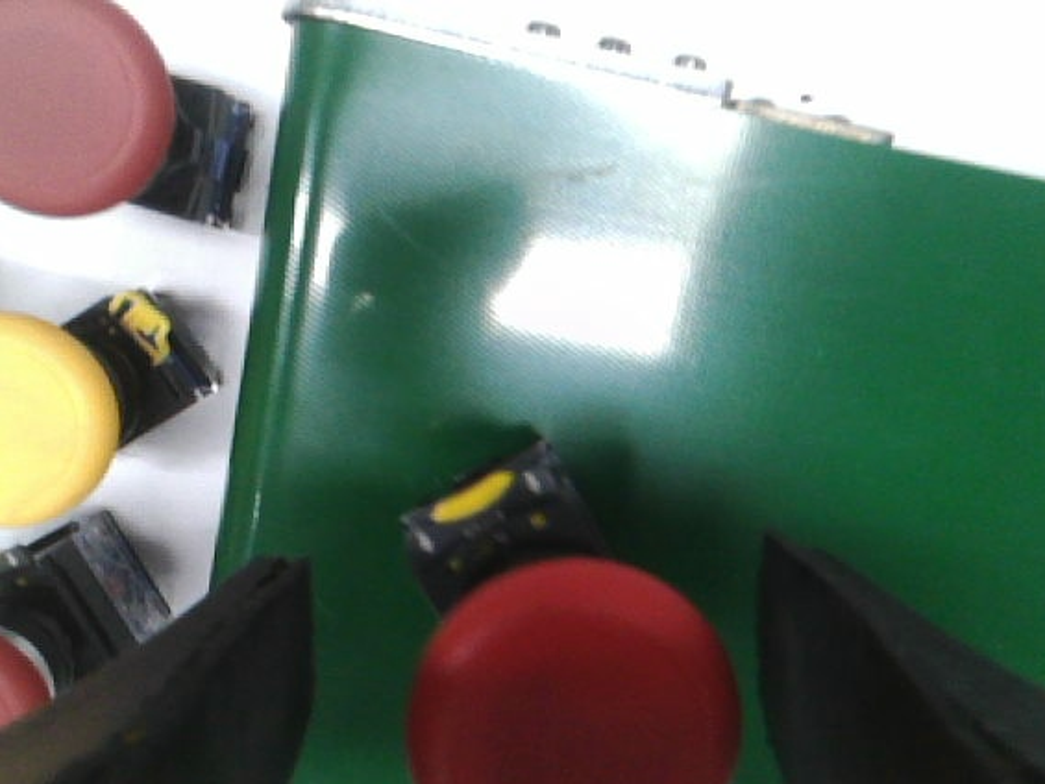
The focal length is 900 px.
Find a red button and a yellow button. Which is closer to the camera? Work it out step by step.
Red button: pixel (574, 729), depth: about 11.4 cm
Yellow button: pixel (26, 398), depth: about 15.8 cm
Comparison: 11.4 < 15.8
Answer: red button
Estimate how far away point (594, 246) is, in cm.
16.8
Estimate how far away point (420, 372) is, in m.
0.17
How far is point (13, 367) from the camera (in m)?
0.16
